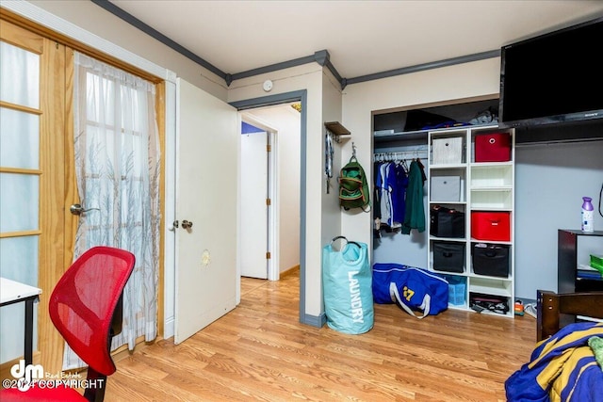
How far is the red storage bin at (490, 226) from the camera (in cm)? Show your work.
Endpoints: (470, 226), (511, 226)
Physical size ≈ 39.3 cm
Size in pixels = 511 - 470 = 41 px
Focal length ≈ 270 px
Distance = focal length × physical size / size in pixels = 270 × 39.3 / 41 = 258.8 cm
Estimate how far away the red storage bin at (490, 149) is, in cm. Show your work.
Endpoints: (474, 147), (511, 147)
Physical size ≈ 36.3 cm
Size in pixels = 511 - 474 = 37 px
Distance = focal length × physical size / size in pixels = 270 × 36.3 / 37 = 264.9 cm
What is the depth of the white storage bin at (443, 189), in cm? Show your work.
Endpoints: (430, 189), (460, 189)
Physical size ≈ 31.9 cm
Size in pixels = 460 - 430 = 30 px
Distance = focal length × physical size / size in pixels = 270 × 31.9 / 30 = 287.1 cm
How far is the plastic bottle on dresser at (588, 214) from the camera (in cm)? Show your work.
Endpoints: (587, 196), (587, 232)
Physical size ≈ 29.0 cm
Size in pixels = 232 - 196 = 36 px
Distance = focal length × physical size / size in pixels = 270 × 29.0 / 36 = 217.5 cm
